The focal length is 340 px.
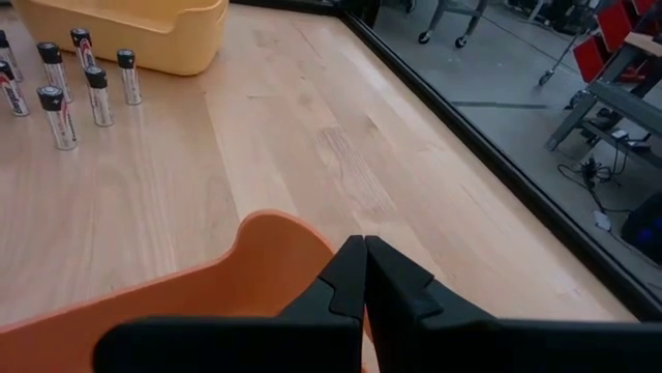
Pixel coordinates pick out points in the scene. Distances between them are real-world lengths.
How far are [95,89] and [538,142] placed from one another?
2.564 m

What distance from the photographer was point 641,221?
1.681 metres

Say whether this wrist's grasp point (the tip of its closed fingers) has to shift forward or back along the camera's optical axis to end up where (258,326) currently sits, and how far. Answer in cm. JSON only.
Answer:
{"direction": "back", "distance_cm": 7.5}

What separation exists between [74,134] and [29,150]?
3.2 centimetres

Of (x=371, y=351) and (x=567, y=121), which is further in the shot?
(x=567, y=121)

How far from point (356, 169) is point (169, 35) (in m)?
0.225

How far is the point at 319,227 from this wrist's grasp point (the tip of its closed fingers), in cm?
15.7

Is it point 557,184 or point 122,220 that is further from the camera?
point 557,184

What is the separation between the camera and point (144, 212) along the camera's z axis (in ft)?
0.765

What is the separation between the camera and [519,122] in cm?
242.7

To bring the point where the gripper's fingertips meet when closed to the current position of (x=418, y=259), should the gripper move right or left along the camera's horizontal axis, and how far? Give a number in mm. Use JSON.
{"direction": "right", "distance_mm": 57}

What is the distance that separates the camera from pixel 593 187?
6.628 ft

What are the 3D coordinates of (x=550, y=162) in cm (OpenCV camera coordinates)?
(138.1, -16.7, 211.9)

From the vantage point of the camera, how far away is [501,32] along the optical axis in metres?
4.184

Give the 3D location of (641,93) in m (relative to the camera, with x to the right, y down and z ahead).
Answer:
(1.957, -0.601, 2.111)

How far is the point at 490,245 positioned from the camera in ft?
0.985

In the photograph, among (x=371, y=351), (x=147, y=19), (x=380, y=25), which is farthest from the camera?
(x=380, y=25)

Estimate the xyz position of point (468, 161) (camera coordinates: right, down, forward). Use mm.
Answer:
(157, -32, 393)

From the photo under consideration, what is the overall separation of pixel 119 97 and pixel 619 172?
2.866 metres

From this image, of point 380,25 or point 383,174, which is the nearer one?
point 383,174

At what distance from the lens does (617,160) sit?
7.693 ft

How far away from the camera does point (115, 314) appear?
0.481 ft

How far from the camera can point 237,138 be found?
318 mm

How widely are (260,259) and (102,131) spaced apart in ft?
0.686

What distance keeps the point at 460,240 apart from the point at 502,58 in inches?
150.96

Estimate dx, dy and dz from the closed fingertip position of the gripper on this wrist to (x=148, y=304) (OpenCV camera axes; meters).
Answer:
(-0.096, 0.035, 0.044)

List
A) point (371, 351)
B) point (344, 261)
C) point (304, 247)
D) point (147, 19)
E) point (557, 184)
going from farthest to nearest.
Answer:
point (557, 184)
point (147, 19)
point (371, 351)
point (304, 247)
point (344, 261)
